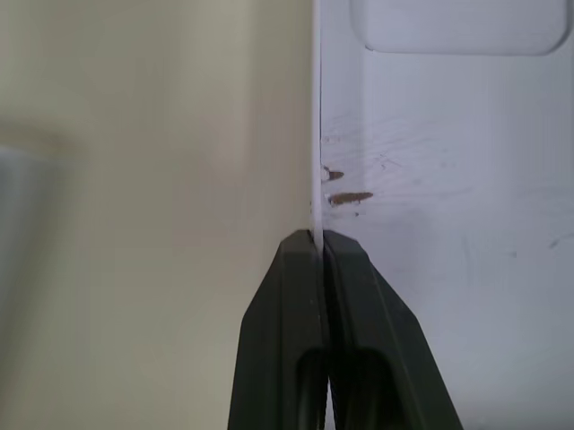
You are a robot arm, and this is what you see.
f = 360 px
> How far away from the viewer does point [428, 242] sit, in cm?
10.8
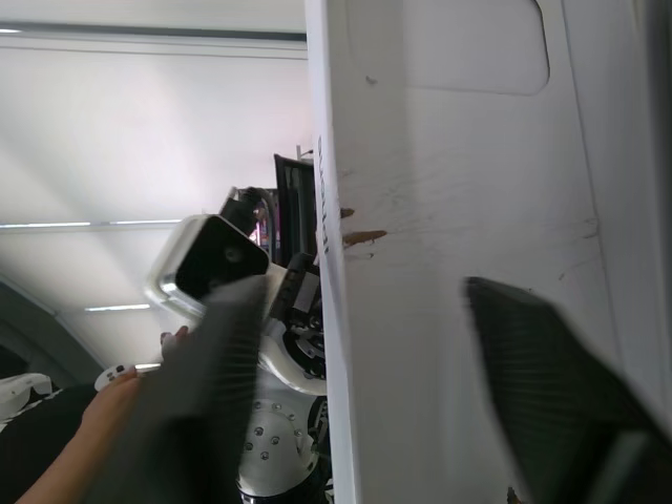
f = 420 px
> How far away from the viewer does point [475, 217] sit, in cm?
11.9
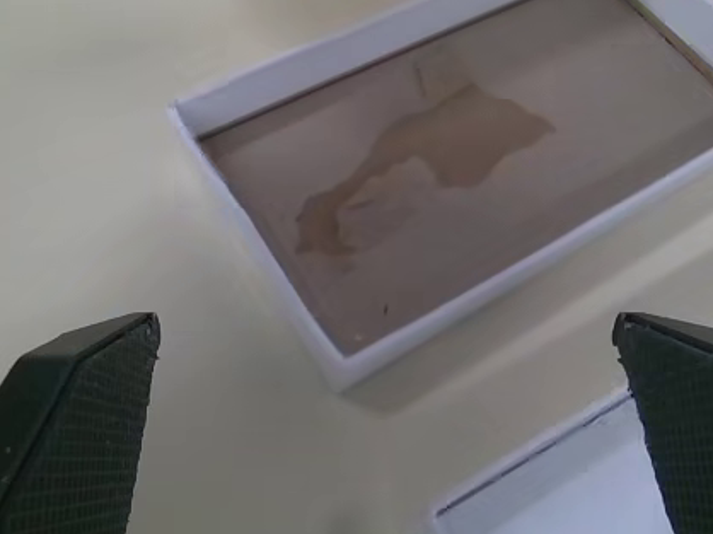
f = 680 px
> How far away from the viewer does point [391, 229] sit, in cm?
19.8
